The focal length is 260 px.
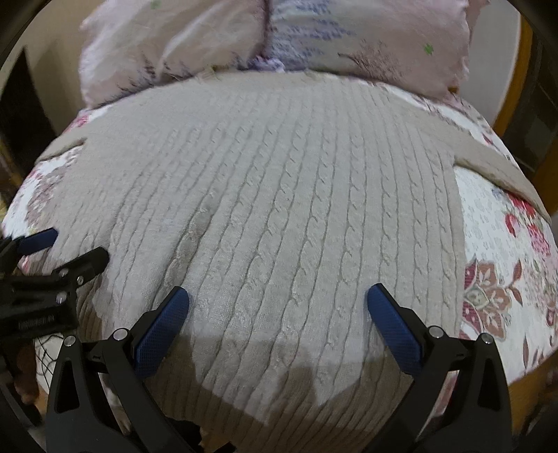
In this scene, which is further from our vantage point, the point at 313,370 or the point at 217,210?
the point at 217,210

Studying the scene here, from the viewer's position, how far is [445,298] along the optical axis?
0.377 feet

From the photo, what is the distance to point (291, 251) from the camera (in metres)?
0.13

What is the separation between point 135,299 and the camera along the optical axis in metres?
0.11

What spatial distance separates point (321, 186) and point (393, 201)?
0.149ft

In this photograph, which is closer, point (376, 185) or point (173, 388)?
point (173, 388)

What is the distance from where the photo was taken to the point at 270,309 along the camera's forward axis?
0.11 meters

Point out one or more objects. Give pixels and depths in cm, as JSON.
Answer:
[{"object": "sweater", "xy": [430, 255], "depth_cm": 12.7}]

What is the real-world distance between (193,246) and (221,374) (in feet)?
0.21

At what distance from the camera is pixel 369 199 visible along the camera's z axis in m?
0.15

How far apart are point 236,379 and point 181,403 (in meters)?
0.03

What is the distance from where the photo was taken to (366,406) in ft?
0.29

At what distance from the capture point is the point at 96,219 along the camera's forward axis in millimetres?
131

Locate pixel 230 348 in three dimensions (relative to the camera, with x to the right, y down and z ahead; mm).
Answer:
(-23, 43, 99)

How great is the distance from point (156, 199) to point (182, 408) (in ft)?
0.38

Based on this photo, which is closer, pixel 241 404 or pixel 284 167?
pixel 241 404

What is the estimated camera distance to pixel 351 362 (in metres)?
0.10

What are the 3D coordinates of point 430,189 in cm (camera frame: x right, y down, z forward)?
(10.1, -3.8, 15.4)
